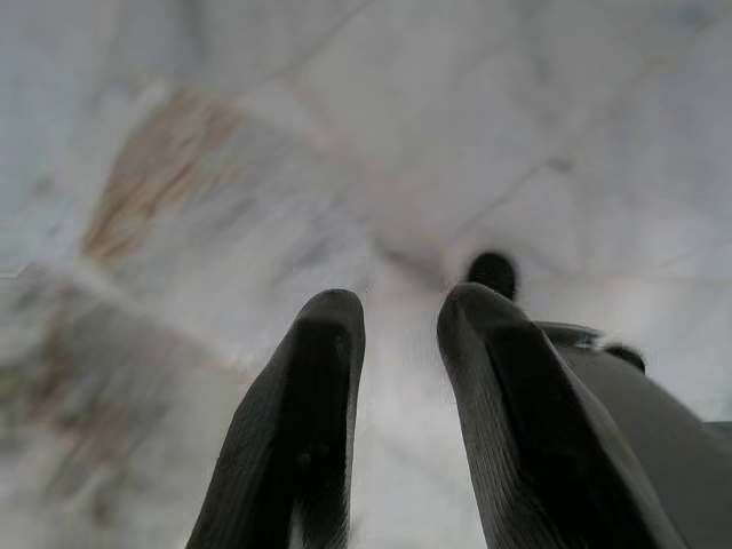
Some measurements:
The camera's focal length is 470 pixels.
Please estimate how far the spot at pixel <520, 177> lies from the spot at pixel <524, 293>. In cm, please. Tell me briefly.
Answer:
It comes to 15.9 centimeters.
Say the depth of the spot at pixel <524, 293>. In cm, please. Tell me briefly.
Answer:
Close to 64.4 centimeters.
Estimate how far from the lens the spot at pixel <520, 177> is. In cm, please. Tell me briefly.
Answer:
The camera is 63.3 centimeters from the spot at pixel <520, 177>.
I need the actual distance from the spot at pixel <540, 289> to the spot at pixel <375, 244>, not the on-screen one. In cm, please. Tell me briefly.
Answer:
approx 23.7 centimeters
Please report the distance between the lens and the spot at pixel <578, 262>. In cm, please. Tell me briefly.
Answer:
Depth: 63.8 centimeters.
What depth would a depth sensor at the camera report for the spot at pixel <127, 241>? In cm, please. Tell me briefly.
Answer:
It's roughly 67.6 centimeters from the lens.
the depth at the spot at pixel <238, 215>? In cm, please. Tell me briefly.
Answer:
Maybe 65.8 centimeters.
